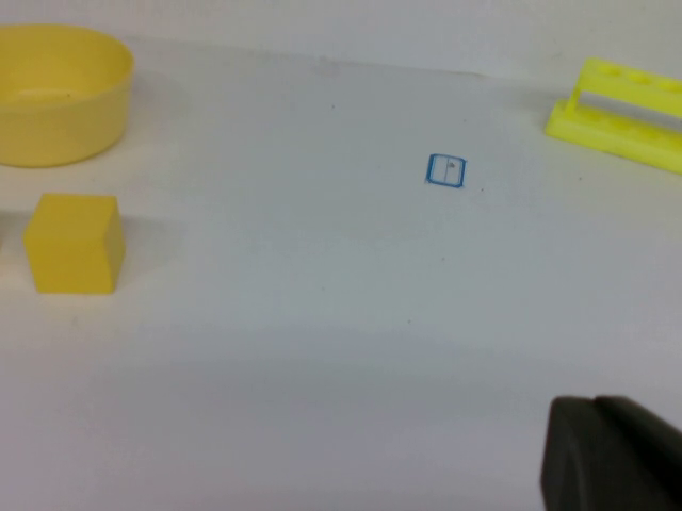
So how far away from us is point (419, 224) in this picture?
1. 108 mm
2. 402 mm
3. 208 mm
2. 402 mm
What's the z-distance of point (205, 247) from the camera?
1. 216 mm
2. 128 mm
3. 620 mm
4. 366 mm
4. 366 mm
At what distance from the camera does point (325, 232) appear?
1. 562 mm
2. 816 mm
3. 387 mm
3. 387 mm
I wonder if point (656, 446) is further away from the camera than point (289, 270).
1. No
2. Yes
1. No
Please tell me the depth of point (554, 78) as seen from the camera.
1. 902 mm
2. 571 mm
2. 571 mm
